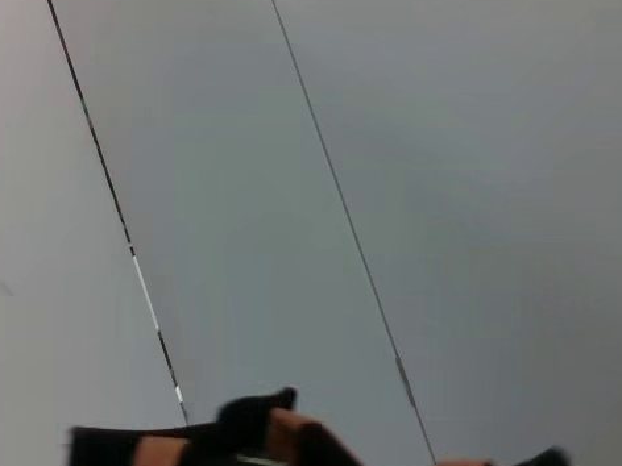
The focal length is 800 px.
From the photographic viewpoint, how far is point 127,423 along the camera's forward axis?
99.2 cm

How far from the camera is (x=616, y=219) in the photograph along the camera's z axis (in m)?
0.56

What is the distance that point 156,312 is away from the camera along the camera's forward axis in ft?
3.40

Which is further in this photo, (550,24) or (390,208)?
(390,208)

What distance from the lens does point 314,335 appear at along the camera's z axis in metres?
0.81

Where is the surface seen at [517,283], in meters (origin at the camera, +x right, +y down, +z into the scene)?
(0.164, 0.041, 0.630)

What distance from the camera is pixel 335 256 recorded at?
778 millimetres

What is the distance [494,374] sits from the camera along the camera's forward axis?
2.159 ft

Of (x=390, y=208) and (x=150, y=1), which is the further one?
(x=150, y=1)

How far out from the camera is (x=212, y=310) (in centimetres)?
93.9

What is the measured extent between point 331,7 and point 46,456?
23.55 inches

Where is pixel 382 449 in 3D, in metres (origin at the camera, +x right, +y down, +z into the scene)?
(0.069, 0.208, 0.763)

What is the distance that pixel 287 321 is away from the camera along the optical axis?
84.0cm

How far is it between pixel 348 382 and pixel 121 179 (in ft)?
1.43

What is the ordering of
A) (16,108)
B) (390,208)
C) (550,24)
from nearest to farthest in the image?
(550,24), (390,208), (16,108)

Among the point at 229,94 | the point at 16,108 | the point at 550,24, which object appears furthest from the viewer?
the point at 16,108

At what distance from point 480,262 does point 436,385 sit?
0.13 m

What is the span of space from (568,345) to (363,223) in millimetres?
225

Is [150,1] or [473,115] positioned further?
[150,1]

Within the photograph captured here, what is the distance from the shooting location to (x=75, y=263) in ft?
3.33

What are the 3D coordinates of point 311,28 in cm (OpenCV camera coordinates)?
(0.1, -19.3, 75.3)

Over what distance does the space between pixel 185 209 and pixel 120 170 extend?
141mm

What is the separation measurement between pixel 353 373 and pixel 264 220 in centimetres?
18.9
